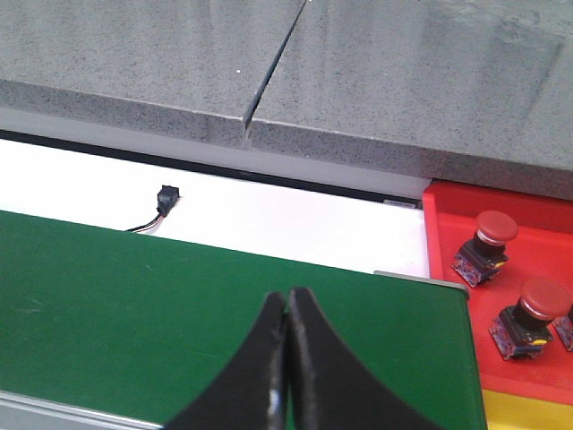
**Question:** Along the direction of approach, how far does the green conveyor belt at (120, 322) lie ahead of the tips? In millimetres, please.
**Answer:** 172 mm

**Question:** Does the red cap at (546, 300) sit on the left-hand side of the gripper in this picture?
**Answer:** nope

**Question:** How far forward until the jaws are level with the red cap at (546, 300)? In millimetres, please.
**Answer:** 208 mm

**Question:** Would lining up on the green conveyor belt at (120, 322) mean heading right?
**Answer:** nope

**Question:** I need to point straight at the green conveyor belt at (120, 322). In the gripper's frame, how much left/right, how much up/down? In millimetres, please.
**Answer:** left by 123 mm, then down by 122 mm

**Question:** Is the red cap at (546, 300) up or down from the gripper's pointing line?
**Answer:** down

